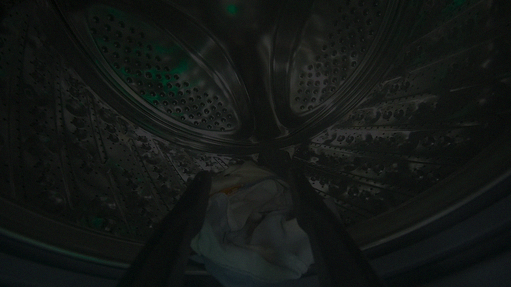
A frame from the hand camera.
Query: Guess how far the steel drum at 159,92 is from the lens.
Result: 36.1 centimeters.
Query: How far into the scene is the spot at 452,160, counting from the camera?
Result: 21.4 centimeters.
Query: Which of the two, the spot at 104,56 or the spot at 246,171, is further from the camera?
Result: The spot at 104,56.
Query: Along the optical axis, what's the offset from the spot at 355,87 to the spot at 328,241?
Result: -30.3 centimeters.
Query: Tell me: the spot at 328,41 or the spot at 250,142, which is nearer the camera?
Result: The spot at 328,41.
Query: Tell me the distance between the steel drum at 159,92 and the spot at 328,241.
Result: 37.4 centimeters.
